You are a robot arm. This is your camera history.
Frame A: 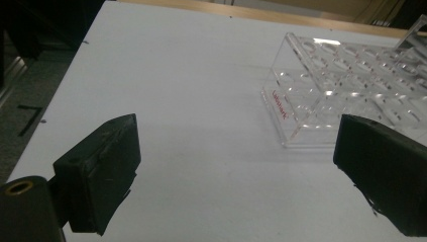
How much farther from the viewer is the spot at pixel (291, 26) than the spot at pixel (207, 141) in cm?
around 19.9 cm

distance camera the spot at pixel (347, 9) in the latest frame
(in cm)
around 153.9 cm

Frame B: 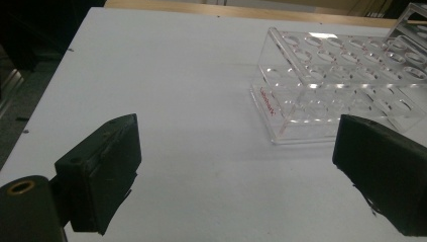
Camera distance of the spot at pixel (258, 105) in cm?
around 23.4 cm

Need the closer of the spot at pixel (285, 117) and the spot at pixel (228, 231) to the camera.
the spot at pixel (228, 231)

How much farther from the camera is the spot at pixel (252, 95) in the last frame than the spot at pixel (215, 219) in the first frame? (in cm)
9.4 cm

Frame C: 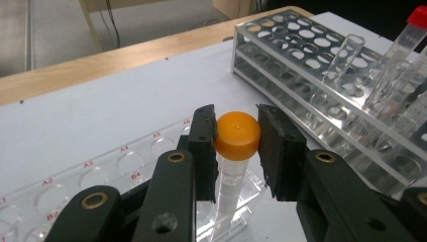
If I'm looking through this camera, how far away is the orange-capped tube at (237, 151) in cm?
around 8.6 cm

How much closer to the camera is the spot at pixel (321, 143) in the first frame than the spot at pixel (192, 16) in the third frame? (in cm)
183.1 cm

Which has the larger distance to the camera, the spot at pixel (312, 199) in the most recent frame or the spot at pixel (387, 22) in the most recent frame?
the spot at pixel (387, 22) in the most recent frame

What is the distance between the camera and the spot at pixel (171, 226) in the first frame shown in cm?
around 14.7 cm

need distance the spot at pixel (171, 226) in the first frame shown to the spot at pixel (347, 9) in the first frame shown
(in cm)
around 190.3 cm

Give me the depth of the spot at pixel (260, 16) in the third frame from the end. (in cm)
around 45.0 cm

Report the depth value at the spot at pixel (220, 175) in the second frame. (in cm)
around 17.6 cm

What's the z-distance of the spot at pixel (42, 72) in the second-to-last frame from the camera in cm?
around 123.1 cm

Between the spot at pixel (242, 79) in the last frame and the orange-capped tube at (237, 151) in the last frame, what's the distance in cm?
around 25.0 cm

